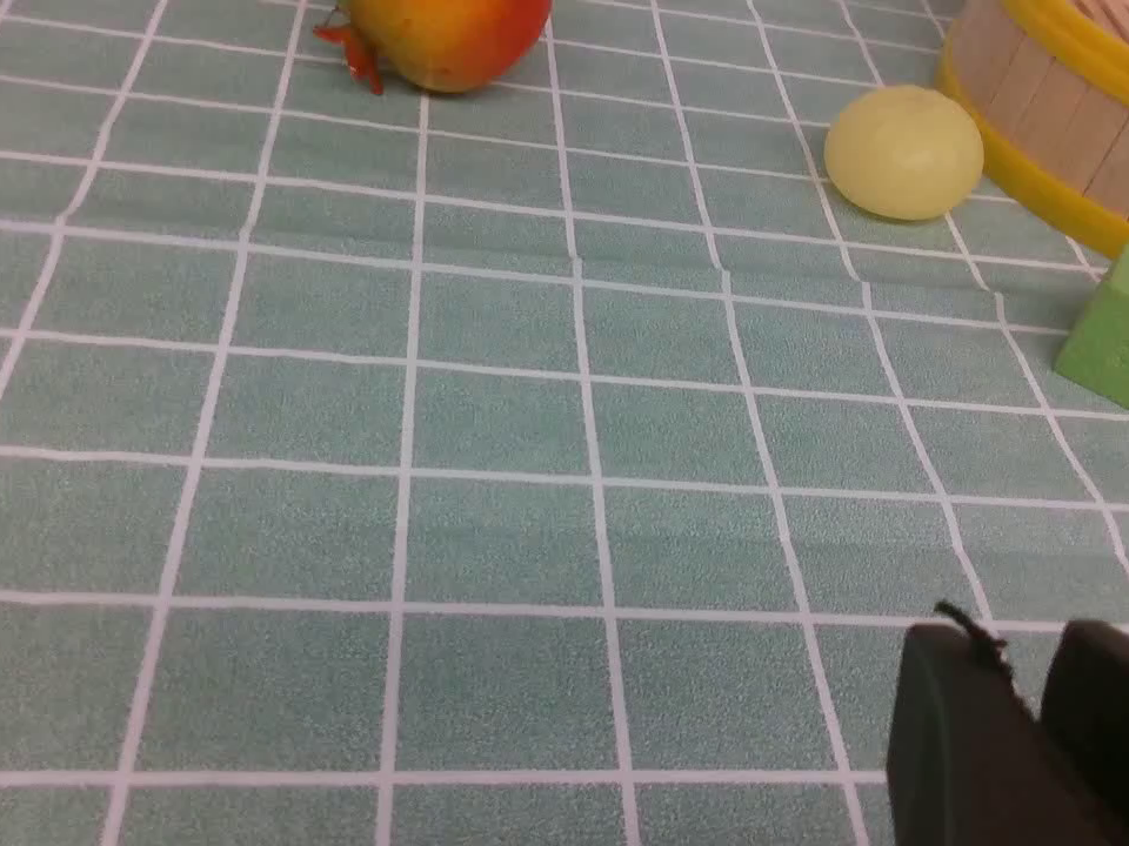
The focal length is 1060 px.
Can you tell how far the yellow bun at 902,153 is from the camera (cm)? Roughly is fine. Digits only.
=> 37
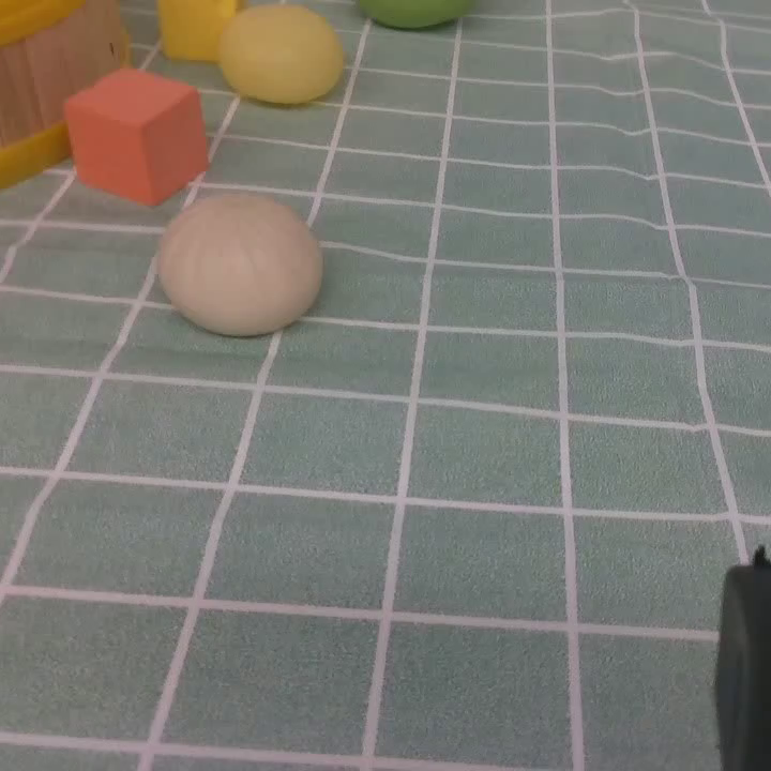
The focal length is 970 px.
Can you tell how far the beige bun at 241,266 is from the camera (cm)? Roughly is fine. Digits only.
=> 30
